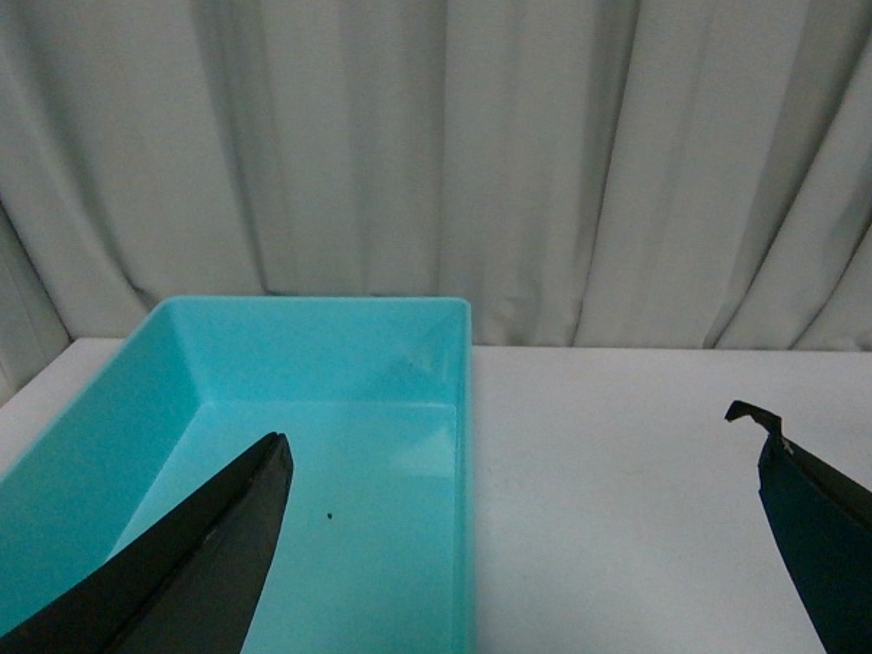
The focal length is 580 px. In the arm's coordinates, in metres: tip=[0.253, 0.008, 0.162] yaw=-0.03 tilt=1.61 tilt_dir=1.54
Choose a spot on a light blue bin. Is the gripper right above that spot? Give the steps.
Light blue bin: at (332, 585)
Where the gripper would land: below the image
Gap right in the image ≈ -0.081 m
Gap up in the image ≈ 0.156 m
Image right, in the arm's axes = (cos(yaw), sin(yaw)) = (cos(-0.03), sin(-0.03)) = (1.000, -0.030)
Image up, in the arm's axes = (-sin(yaw), cos(yaw)) = (0.030, 1.000)
Move = gap right × image right + gap up × image up = -0.081 × (1.000, -0.030) + 0.156 × (0.030, 1.000) = (-0.076, 0.158) m
Target = tip + move = (0.253, 0.008) + (-0.076, 0.158) = (0.177, 0.166) m
Distance to move = √((-0.076)² + 0.158²) = 0.175 m
Lined up (within 0.02 m)? 0.175 ≥ 0.02, so no
